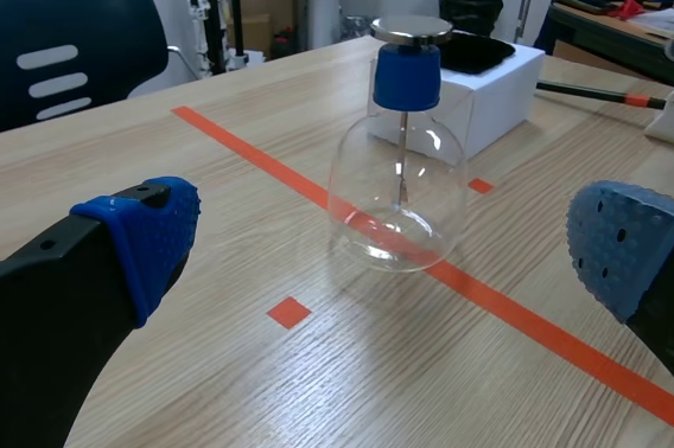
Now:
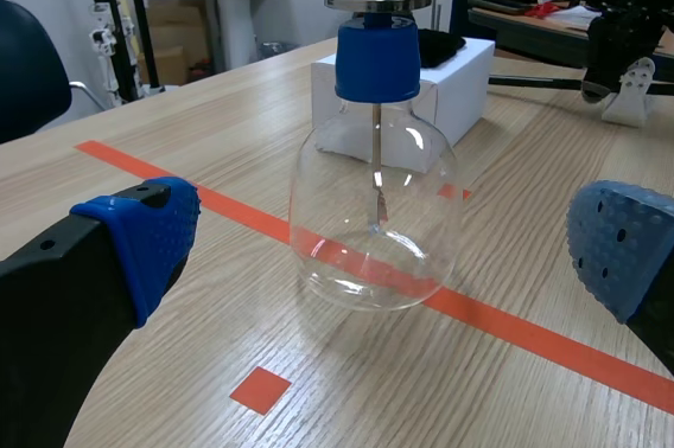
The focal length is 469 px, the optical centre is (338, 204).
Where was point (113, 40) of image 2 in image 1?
[207, 6]
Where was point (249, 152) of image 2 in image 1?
[311, 130]
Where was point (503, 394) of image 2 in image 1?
[470, 344]
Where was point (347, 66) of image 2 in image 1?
[382, 81]
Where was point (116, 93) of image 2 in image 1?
[205, 55]
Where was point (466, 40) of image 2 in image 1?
[517, 49]
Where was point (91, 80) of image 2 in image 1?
[184, 40]
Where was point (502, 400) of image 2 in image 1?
[467, 348]
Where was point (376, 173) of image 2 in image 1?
[398, 164]
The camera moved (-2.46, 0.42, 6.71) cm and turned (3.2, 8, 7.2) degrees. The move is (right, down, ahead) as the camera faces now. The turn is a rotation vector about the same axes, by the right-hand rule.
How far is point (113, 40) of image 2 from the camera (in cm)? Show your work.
Same point in image 1: (207, 6)
Lens distortion: small
With the camera's turn undone = (207, 6) rotated by (-3.2, -8, -7.2) degrees = (113, 49)
Disparity in y = 49 − 40 = 9 px, too small to triangulate
Depth by eye ≈ 162.8 cm
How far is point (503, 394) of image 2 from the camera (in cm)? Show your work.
Same point in image 1: (470, 344)
Lens distortion: small
With the camera's turn undone = (470, 344) rotated by (-3.2, -8, -7.2) degrees = (421, 355)
Disparity in x = 421 − 503 = -82 px
Pixels from centre = 421 − 338 = 83 px
Depth = (focal length × move right − pixels from centre × move ahead) ÷ disparity = (469 × (-2.46) − 83 × 6.71) ÷ (-82) = (-1153.74 − 556.93) ÷ (-82) = -1710.67 ÷ (-82) = 20.9 cm
